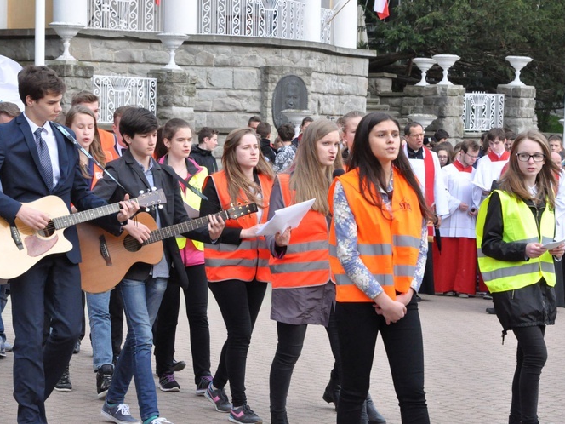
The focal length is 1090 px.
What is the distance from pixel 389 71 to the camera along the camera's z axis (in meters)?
31.5

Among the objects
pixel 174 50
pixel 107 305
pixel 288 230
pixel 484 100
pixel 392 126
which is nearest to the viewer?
pixel 392 126

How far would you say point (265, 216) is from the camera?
716 centimetres

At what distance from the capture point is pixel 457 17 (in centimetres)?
2832

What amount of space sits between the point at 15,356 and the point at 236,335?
1541mm

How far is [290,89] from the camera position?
73.9 ft

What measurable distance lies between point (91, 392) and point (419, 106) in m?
19.2

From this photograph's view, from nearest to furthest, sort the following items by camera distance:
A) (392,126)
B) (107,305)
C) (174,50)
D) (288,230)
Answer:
1. (392,126)
2. (288,230)
3. (107,305)
4. (174,50)

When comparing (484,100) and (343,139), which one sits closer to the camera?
(343,139)

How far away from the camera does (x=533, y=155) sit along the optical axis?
6478mm

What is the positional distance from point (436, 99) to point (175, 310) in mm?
18479

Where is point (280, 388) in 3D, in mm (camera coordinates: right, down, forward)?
(-13, 1055, 6543)

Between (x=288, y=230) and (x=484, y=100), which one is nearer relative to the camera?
(x=288, y=230)

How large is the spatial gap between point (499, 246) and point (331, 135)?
1.21m

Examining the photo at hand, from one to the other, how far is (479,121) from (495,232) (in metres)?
20.5

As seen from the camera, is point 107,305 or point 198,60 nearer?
point 107,305

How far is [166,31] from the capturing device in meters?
21.5

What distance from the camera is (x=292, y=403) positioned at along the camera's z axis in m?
7.55

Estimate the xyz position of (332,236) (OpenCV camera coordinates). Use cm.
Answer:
(25, 12, 552)

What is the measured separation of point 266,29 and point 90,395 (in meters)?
16.2

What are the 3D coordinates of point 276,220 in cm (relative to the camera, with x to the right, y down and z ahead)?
(-4, 5, 614)

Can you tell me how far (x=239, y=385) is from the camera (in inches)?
275

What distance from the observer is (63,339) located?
6.10m
